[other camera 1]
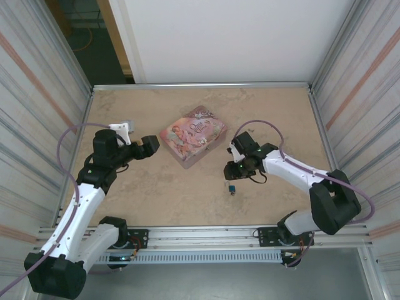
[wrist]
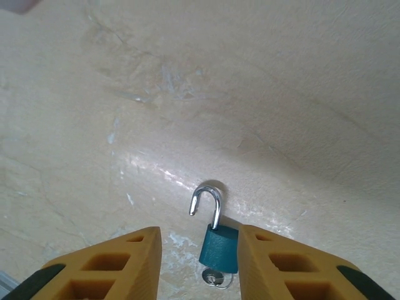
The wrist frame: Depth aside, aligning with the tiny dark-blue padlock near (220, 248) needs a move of 1.2 centimetres right and 4.4 centimetres down.
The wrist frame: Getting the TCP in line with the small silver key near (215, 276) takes 1.0 centimetres right and 7.2 centimetres down.
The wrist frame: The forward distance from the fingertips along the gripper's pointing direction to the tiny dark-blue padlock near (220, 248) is 3.3 centimetres.
